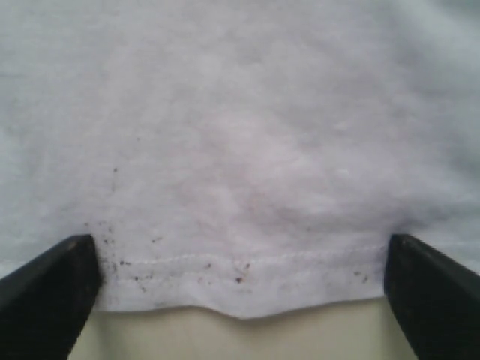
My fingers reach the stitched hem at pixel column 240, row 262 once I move 0.0in to the left, 0.1in down and 0.1in forward.
